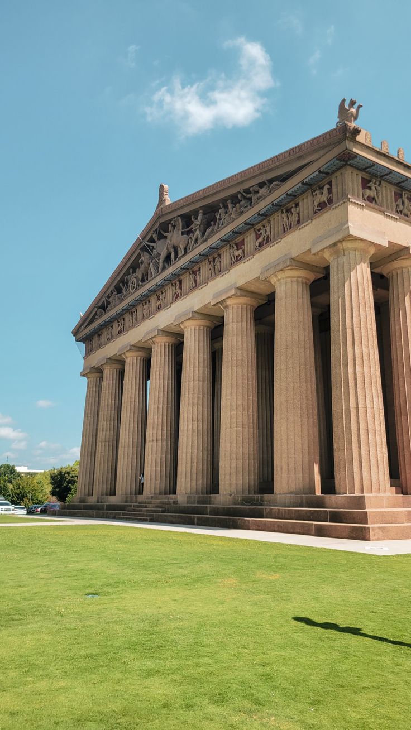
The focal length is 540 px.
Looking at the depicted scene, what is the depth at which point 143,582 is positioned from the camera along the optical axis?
28.6 feet

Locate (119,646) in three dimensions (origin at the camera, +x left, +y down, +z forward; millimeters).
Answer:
(861, 2806, 5348)

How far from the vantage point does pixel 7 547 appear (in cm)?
1407

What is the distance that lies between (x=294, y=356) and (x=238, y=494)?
7.43 metres

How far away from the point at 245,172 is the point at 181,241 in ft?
24.6

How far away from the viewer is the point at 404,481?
2217cm

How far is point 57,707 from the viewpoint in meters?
3.96

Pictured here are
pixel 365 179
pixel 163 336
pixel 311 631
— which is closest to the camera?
pixel 311 631

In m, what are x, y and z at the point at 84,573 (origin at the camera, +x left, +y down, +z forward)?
(2.17, 3.72, 9.55)

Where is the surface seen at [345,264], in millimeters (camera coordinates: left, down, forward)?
(-5708, -4097, 21781)

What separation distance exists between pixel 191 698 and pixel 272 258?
77.2ft

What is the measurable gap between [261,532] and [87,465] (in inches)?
1170

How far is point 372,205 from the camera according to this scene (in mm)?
22500

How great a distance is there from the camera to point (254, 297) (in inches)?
1135

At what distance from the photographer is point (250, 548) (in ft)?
43.7

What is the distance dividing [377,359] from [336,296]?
3026 mm

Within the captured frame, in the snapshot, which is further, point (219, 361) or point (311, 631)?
point (219, 361)

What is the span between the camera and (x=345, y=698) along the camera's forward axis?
4176 mm

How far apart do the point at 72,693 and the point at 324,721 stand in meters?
1.92

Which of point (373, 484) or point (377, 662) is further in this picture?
point (373, 484)

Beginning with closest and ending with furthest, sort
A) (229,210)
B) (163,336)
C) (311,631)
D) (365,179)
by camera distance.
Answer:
1. (311,631)
2. (365,179)
3. (229,210)
4. (163,336)

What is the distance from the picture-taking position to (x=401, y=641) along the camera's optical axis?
5.55 meters

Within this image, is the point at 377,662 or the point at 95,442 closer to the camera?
the point at 377,662
